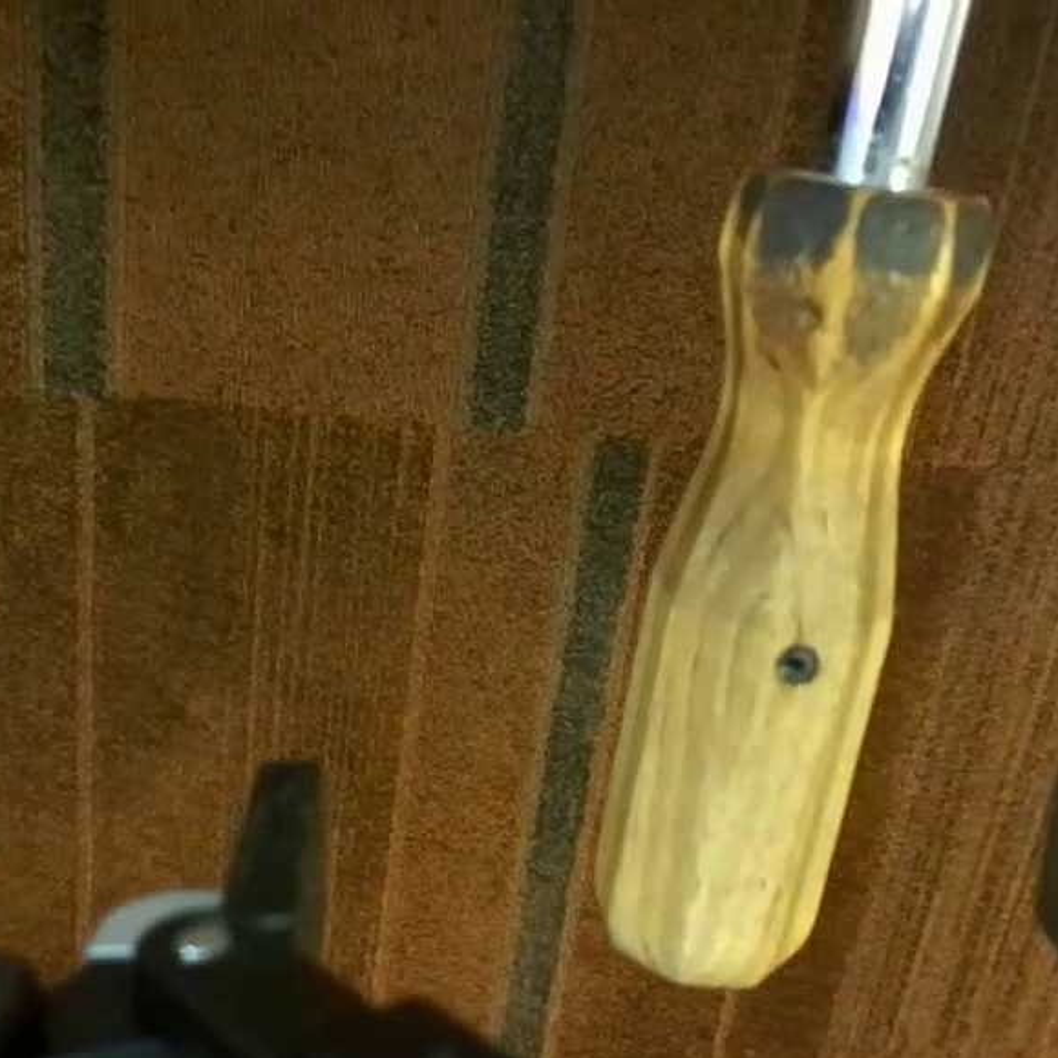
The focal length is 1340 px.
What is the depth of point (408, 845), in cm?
120.1
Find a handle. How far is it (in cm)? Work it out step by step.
Position in the image: (852, 262)
Endpoints: (672, 978), (869, 189)
Span in the image = sqrt((869 - 672)^2 + (978 - 189)^2) = 813 px
Real span: about 10.9 cm
Distance from the camera = focal length * real span / span in the image = 1340 * 10.9 / 813 = 18.0 cm
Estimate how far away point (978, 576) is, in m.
1.142
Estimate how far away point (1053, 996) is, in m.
1.354
